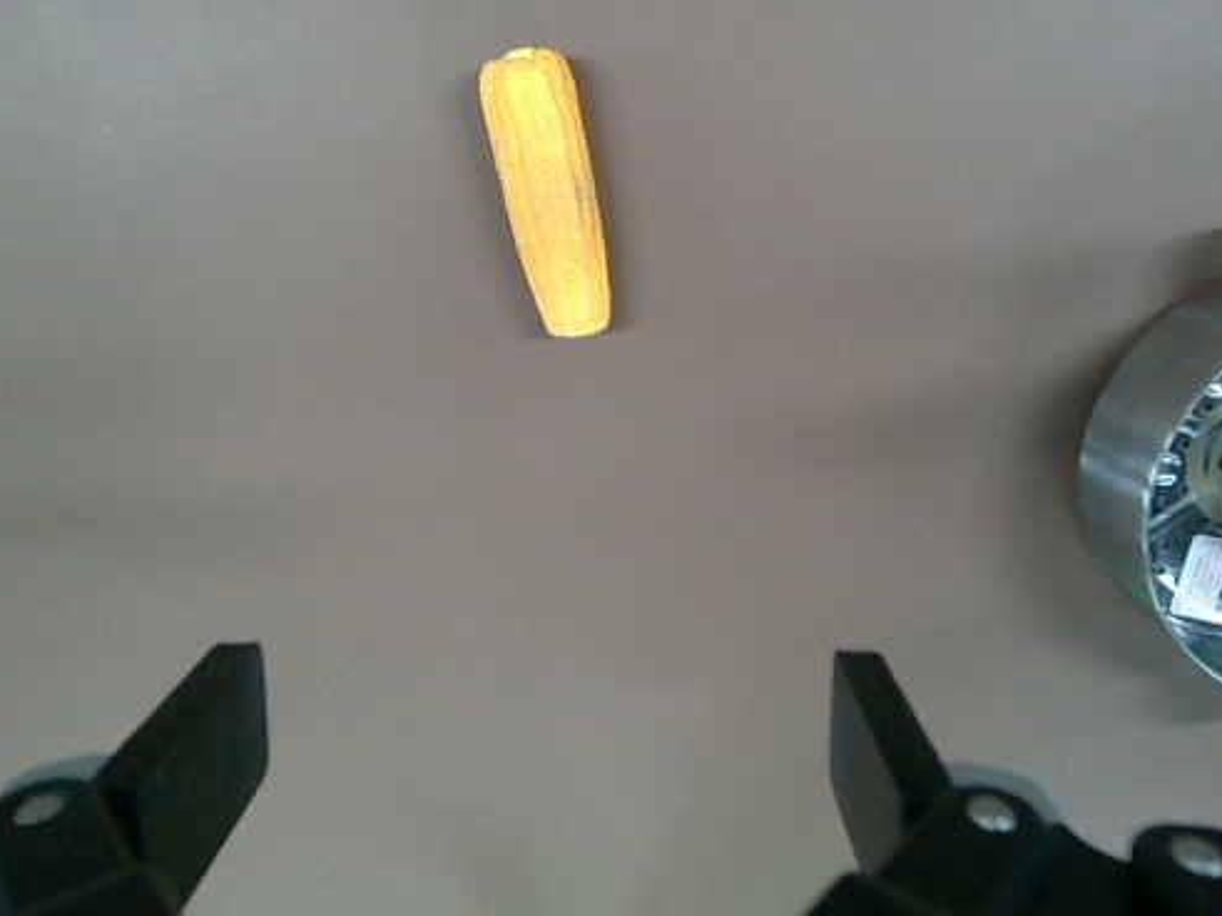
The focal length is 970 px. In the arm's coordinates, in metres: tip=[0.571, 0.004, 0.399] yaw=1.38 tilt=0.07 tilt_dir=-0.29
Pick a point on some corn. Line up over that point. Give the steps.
Corn: at (528, 88)
Spot straight below the gripper: (599, 303)
Offset right in the image ≈ -0.033 m
Offset up in the image ≈ 0.115 m
Image right, in the arm's axes = (cos(yaw), sin(yaw)) = (cos(1.38), sin(1.38)) = (0.190, 0.982)
Image up, in the arm's axes = (-sin(yaw), cos(yaw)) = (-0.982, 0.190)
Move = offset right * image right + offset up * image up = -0.033 * (0.190, 0.982) + 0.115 * (-0.982, 0.190) = (-0.119, -0.011) m
Target = tip + move = (0.571, 0.004) + (-0.119, -0.011) = (0.452, -0.007) m
Distance to move = sqrt((-0.119)^2 + (-0.011)^2) = 0.120 m
Lined up already (within 0.02 m)? 0.120 >= 0.02, so no
